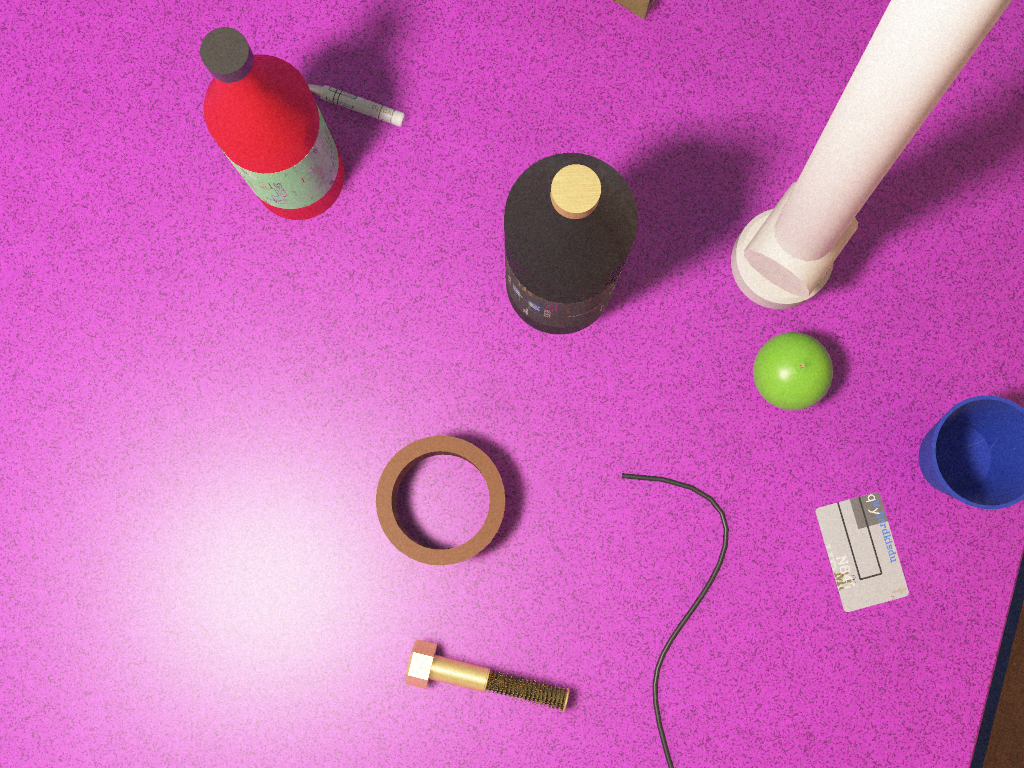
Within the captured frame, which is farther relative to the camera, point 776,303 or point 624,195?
point 776,303

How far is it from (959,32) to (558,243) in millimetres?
329

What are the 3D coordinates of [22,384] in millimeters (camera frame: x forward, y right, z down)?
(1147, -399, 0)

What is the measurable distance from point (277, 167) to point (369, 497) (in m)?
0.285

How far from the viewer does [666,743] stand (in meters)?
1.112

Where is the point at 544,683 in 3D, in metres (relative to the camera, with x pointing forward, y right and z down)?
(1.104, 0.025, 0.235)

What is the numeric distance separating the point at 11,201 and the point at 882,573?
2.537ft

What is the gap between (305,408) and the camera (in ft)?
3.755

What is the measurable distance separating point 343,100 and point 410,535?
361 millimetres

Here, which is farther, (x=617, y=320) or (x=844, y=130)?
(x=617, y=320)

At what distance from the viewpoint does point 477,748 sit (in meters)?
1.115

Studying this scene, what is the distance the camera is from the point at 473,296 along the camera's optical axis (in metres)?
1.154

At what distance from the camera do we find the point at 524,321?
3.778ft

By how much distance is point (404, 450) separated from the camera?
109.3 cm

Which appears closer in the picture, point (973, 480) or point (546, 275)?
point (546, 275)

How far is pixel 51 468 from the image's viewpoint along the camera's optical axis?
1.140m

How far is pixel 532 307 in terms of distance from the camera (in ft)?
3.465

